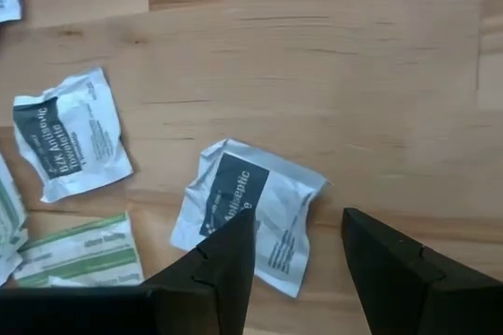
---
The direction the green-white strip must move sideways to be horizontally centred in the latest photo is right.
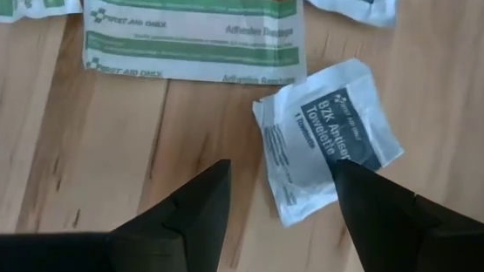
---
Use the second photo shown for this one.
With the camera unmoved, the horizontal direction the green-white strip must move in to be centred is right.
